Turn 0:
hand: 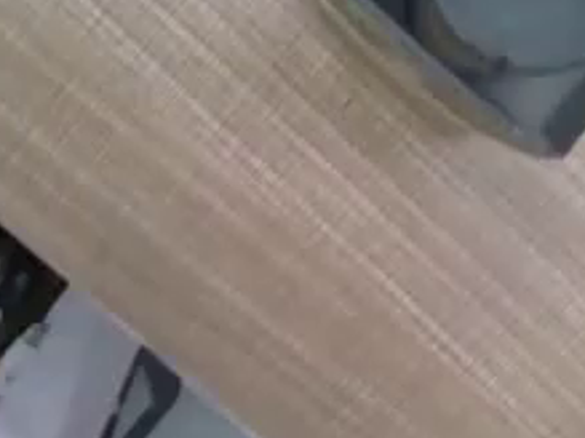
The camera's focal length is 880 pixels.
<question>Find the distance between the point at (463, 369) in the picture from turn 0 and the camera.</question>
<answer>About 250 mm.</answer>
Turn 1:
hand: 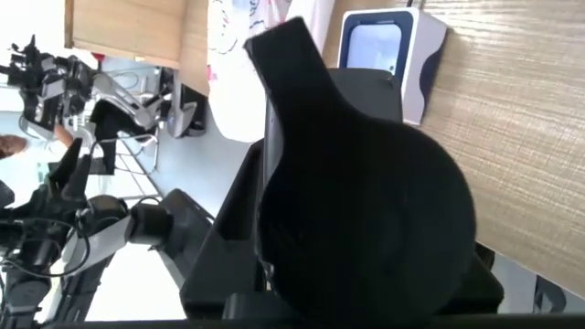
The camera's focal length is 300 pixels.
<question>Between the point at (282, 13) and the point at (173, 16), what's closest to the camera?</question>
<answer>The point at (282, 13).</answer>
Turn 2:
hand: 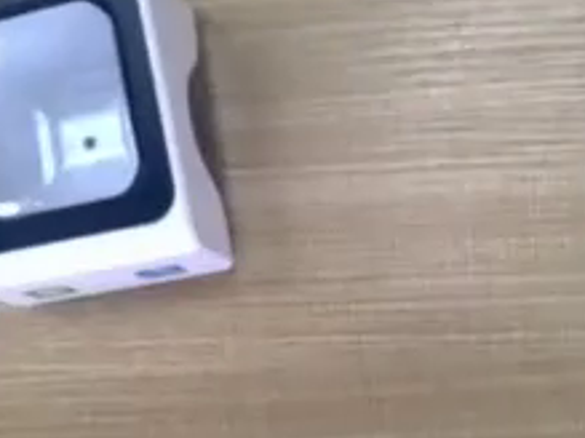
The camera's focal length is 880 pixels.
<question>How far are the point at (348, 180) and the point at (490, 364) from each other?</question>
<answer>About 84 mm.</answer>
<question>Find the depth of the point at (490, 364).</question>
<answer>About 311 mm.</answer>
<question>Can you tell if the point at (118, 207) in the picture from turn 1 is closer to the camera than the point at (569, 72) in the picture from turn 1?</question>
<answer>No.</answer>
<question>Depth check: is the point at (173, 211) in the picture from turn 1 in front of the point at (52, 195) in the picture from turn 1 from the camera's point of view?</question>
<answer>No.</answer>
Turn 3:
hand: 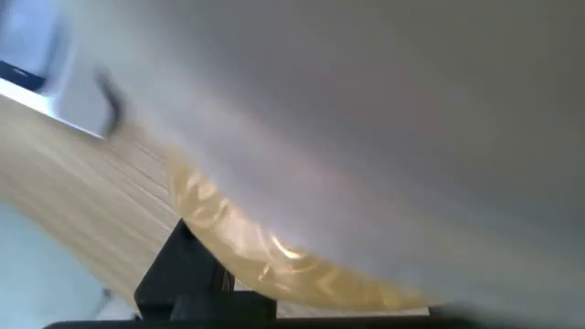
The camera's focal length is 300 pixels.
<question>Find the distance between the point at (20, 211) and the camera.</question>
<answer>About 216 mm.</answer>
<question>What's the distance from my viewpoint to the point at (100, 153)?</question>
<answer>About 215 mm.</answer>
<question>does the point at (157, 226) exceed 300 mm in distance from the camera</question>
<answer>No.</answer>
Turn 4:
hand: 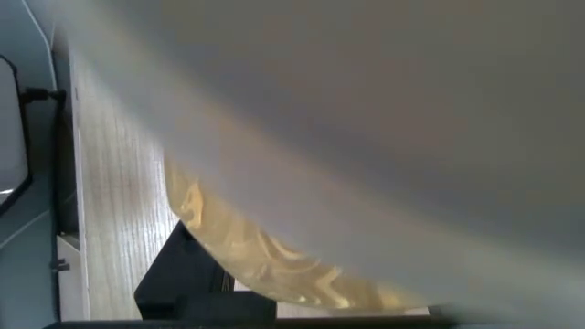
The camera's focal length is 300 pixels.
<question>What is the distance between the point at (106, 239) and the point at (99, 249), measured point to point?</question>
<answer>About 8 mm.</answer>
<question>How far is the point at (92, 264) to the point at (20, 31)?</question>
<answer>About 777 mm.</answer>
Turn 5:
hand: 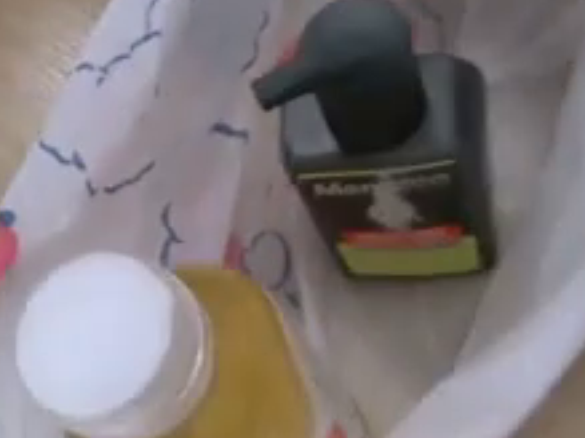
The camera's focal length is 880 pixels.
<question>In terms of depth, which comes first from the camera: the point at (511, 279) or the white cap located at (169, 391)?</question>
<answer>The white cap located at (169, 391).</answer>
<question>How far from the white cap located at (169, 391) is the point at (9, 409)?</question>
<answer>About 106 mm.</answer>
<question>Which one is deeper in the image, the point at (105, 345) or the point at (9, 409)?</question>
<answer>The point at (9, 409).</answer>
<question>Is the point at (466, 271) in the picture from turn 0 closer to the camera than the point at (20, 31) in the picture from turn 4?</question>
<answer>Yes.</answer>
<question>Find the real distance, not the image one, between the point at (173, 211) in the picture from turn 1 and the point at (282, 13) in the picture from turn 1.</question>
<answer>About 416 mm.</answer>
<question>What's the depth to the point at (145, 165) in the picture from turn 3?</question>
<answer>About 210 mm.</answer>
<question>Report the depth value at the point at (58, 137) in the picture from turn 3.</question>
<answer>About 222 mm.</answer>
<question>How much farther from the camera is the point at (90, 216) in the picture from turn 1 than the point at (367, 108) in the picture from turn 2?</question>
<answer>173 mm.</answer>
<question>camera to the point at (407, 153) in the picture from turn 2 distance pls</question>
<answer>About 323 mm.</answer>
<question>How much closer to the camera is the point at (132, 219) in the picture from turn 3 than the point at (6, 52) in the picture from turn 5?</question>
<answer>220 mm.</answer>
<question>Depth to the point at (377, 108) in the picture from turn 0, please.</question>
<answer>About 237 mm.</answer>
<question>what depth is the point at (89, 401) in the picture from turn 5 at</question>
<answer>About 184 mm.</answer>
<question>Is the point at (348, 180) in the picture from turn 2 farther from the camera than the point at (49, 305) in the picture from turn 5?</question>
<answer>Yes.</answer>
